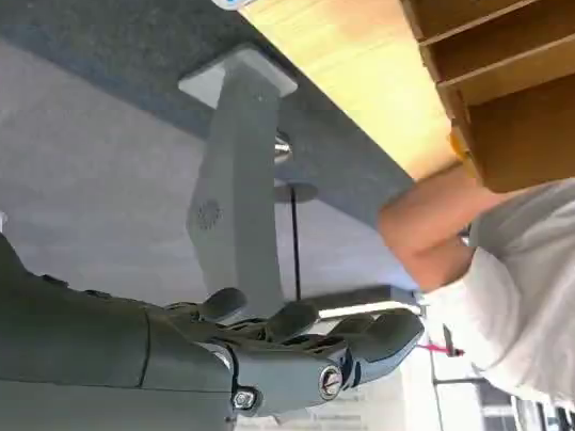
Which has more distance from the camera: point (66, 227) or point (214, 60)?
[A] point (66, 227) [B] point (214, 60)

A

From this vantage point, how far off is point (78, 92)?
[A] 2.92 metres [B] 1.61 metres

B

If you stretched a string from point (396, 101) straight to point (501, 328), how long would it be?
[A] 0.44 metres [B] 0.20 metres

A

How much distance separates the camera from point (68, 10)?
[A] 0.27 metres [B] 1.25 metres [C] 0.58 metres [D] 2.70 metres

B

